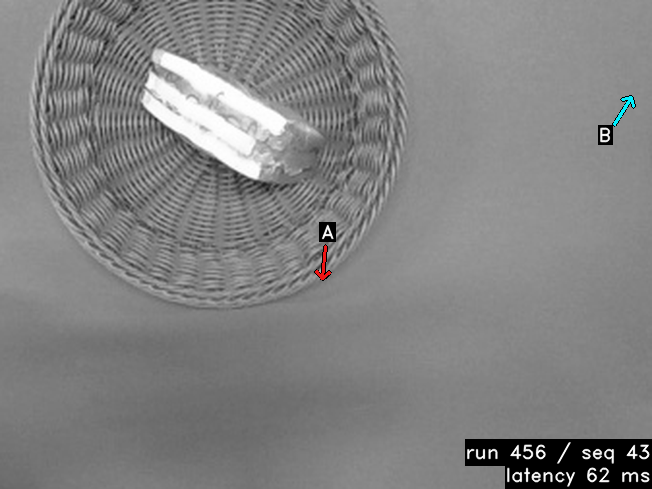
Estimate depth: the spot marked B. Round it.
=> 67 cm
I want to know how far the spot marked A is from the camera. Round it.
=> 67 cm
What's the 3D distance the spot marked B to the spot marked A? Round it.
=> 30 cm
